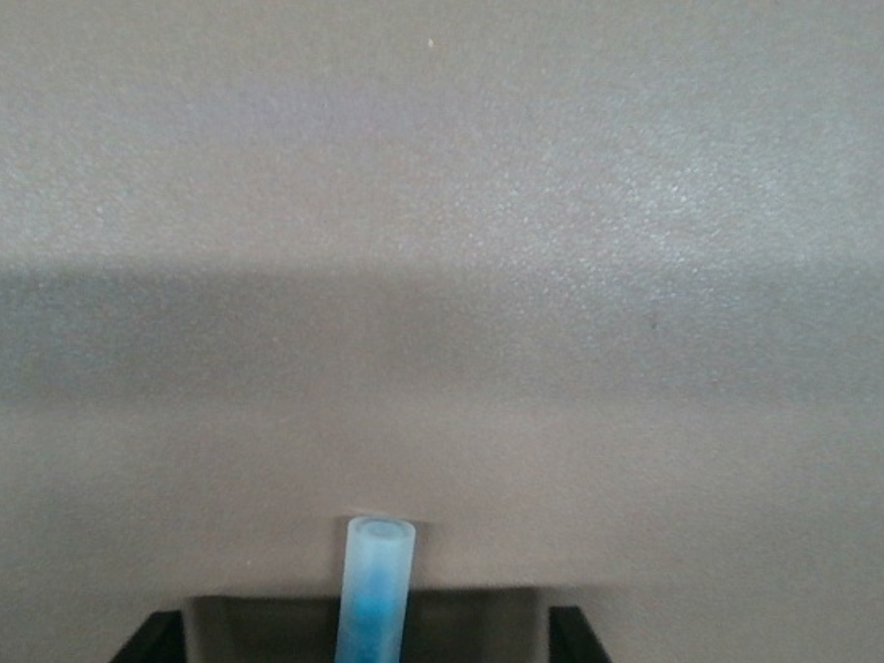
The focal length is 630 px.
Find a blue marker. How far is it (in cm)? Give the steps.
Location: (378, 558)
Endpoints: (337, 646), (399, 652)
Apparent size = √((399 − 337)² + (652 − 646)²) = 62 px
Actual size ≈ 1.4 cm
Distance = focal length × actual size / apparent size = 630 × 1.4 / 62 = 14.2 cm
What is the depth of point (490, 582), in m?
0.15
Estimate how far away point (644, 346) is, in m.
0.14
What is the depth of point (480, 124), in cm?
13.4
